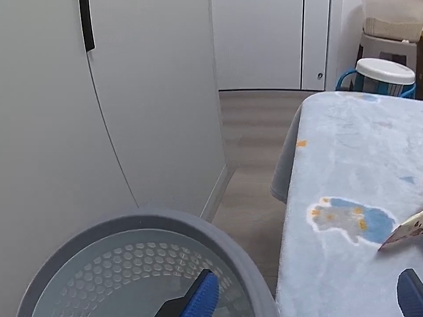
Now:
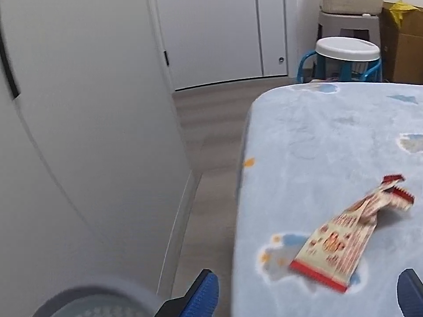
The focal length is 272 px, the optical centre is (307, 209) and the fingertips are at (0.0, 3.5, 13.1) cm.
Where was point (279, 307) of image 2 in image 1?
[325, 249]
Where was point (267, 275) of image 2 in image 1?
[316, 225]
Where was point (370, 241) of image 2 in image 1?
[402, 214]
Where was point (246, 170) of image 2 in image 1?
[299, 148]
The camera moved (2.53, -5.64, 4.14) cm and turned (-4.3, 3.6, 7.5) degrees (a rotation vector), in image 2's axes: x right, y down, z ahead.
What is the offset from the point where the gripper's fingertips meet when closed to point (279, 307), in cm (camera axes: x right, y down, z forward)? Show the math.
Match in image 1: (325, 249)
Lens distortion: small
Corrected for the turn = (325, 249) rotated by (4.3, -3.6, -7.5) degrees = (312, 227)
Parallax in y = 227 - 307 = -80 px
Pixels from centre = 227 - 209 = 18 px
Depth = (focal length * move down - pixels from centre * move ahead) / parallax = (272 * (-5.64) - 18 * 4.14) / (-80) = (-1534.08 - 74.52) / (-80) = -1608.6 / (-80) = 20.1 cm
Right of the camera ~ -2.2 cm
Down from the camera ~ 7.5 cm
From the fingertips = (right, down, depth) - fingertips = (-2.2, 7.5, 20.1) - (0.0, 3.5, 13.1) = (-2.2, 4.0, 7.0) cm
Between the fingers? no
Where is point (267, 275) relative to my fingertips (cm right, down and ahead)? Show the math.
Match in image 1: (316, 225)
Lens distortion: small
Corrected for the turn = (316, 225) rotated by (4.3, -3.6, -7.5) degrees = (300, 204)
Parallax in y = 204 - 275 = -71 px
Pixels from centre = 204 - 209 = -5 px
Depth = (focal length * move down - pixels from centre * move ahead) / parallax = (272 * (-5.64) - (-5) * 4.14) / (-71) = (-1534.08 - (-20.7)) / (-71) = -1513.38 / (-71) = 21.3 cm
Right of the camera ~ -3.3 cm
Down from the camera ~ 5.3 cm
From the fingertips = (right, down, depth) - fingertips = (-3.3, 5.3, 21.3) - (0.0, 3.5, 13.1) = (-3.3, 1.8, 8.2) cm
Between the fingers? no
